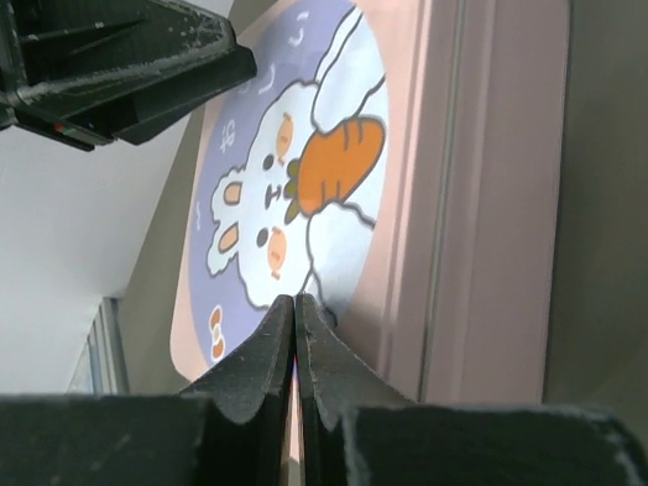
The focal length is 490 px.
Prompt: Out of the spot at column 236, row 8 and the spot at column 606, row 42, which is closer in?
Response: Of the spot at column 236, row 8 and the spot at column 606, row 42, the lower depth value goes to the spot at column 606, row 42.

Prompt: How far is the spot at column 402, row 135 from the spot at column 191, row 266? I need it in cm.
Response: The direct distance between the spot at column 402, row 135 and the spot at column 191, row 266 works out to 15.8 cm.

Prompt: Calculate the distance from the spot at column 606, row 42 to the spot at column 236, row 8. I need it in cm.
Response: The distance of the spot at column 606, row 42 from the spot at column 236, row 8 is about 33.7 cm.

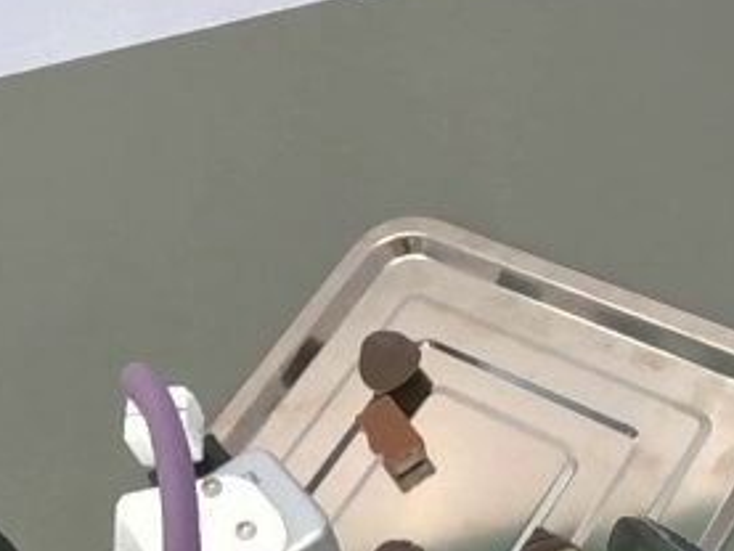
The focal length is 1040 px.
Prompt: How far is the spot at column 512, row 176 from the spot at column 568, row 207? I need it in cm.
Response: The direct distance between the spot at column 512, row 176 and the spot at column 568, row 207 works out to 4.2 cm.

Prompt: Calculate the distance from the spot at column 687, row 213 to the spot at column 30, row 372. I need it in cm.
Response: The distance of the spot at column 687, row 213 from the spot at column 30, row 372 is about 38.3 cm.

